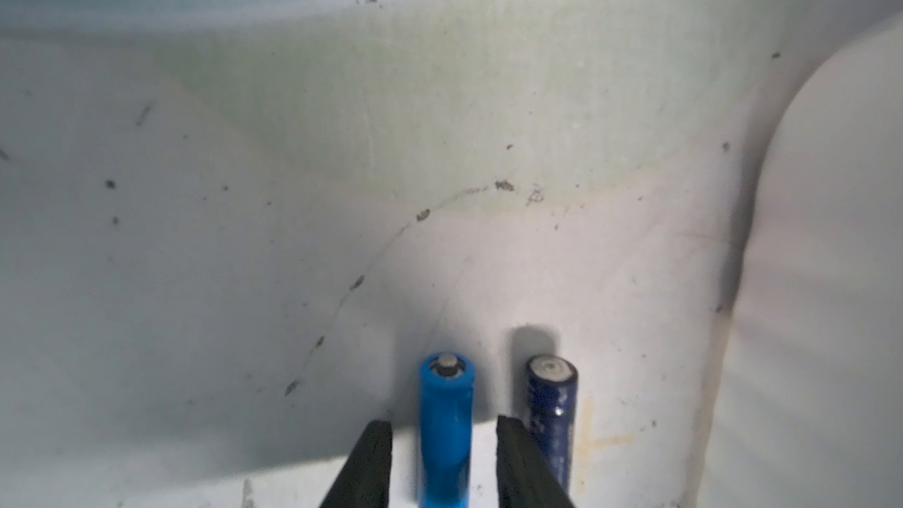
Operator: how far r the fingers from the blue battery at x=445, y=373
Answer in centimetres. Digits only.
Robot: 1.7
